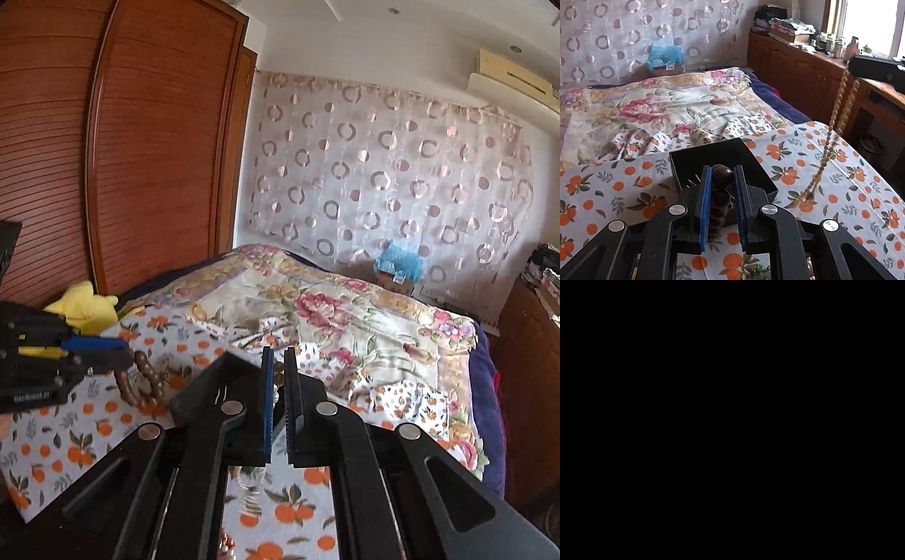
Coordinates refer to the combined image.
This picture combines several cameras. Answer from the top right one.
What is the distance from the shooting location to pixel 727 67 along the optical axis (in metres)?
2.138

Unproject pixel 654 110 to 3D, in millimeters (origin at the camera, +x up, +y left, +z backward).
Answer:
(155, 424, -1013)

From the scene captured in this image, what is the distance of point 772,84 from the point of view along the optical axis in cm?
198.4

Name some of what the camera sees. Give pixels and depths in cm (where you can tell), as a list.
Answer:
- black jewelry box (719, 158): 35.2 cm
- long cream pearl necklace (832, 119)
- dark brown wooden bead bracelet (722, 186)
- orange-print cloth (852, 184): 35.9 cm
- wooden cabinet (803, 74): 157.5 cm

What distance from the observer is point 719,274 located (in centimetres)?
21.9

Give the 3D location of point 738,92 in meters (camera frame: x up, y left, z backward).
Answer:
(0.308, -0.037, -1.269)

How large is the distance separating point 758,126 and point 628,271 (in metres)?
0.931

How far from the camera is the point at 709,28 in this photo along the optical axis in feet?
6.013

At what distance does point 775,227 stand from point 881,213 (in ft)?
1.250

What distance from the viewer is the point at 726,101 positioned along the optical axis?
1.163 meters

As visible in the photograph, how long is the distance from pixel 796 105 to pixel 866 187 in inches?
59.11

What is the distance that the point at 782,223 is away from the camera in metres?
0.072

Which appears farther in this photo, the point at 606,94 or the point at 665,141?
the point at 606,94

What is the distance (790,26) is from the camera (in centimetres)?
151.4

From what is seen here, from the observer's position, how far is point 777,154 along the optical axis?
1.356ft

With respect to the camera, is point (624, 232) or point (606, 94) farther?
point (606, 94)

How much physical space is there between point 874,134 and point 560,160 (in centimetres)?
213.5

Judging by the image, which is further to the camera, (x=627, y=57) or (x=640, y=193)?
(x=627, y=57)
